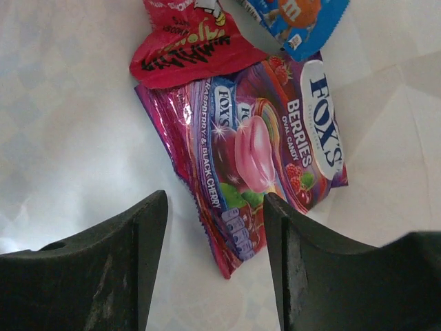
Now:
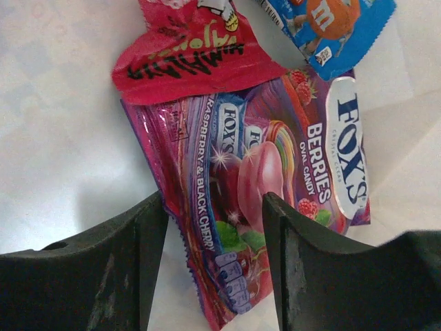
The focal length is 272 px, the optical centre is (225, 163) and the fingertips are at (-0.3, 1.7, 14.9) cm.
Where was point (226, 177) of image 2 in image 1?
[225, 146]
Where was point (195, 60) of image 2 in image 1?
[192, 52]
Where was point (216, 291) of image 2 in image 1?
[224, 241]
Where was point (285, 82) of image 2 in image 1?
[265, 66]
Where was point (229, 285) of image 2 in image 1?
[234, 235]
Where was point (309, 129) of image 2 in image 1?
[289, 104]
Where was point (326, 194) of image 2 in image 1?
[308, 159]
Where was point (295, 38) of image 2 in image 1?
[271, 29]
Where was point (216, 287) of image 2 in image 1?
[224, 239]
